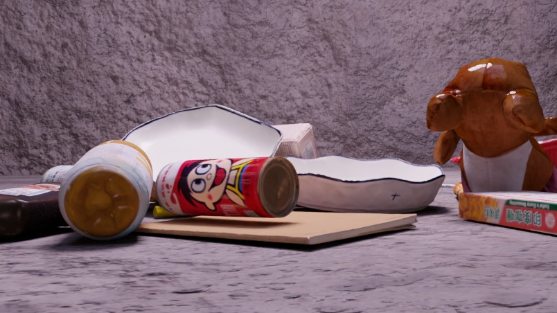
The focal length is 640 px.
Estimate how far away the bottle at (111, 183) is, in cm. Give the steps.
Edges: (107, 140), (107, 240)
Physical span ≈ 8.9 cm
Span in the image = 240 - 140 = 100 px
Depth = focal length * physical span / span in the image = 640 * 8.9 / 100 = 57.0 cm
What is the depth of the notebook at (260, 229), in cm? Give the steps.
Edges: (138, 227), (408, 227)
Physical span ≈ 23.6 cm
Span in the image = 408 - 138 = 270 px
Depth = focal length * physical span / span in the image = 640 * 23.6 / 270 = 55.9 cm
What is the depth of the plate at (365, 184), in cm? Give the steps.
Edges: (296, 172), (444, 179)
Physical span ≈ 17.5 cm
Span in the image = sqrt((444 - 296)^2 + (179 - 172)^2) = 148 px
Depth = focal length * physical span / span in the image = 640 * 17.5 / 148 = 75.7 cm
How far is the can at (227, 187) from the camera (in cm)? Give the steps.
Edges: (156, 187), (299, 187)
Physical span ≈ 13.0 cm
Span in the image = 299 - 156 = 143 px
Depth = focal length * physical span / span in the image = 640 * 13.0 / 143 = 58.2 cm
